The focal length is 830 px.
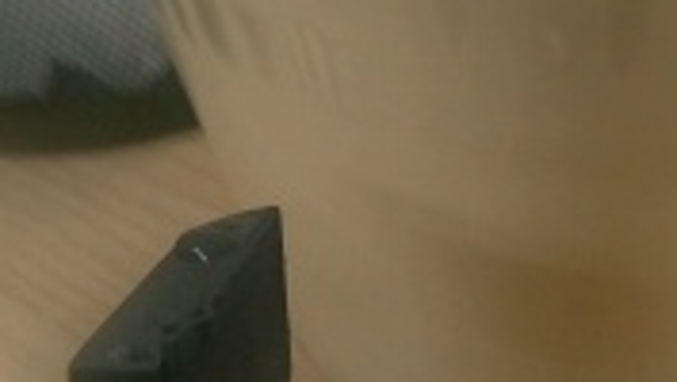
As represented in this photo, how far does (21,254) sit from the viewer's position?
25.6 cm

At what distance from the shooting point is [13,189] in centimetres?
28.5

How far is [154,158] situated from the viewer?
0.28 meters

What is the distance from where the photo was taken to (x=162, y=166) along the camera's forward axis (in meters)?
0.28

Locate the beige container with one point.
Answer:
(506, 139)

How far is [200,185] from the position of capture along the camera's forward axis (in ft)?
0.88

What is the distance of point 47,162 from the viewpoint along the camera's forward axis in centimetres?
29.3

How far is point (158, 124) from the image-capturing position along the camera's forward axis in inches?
11.46
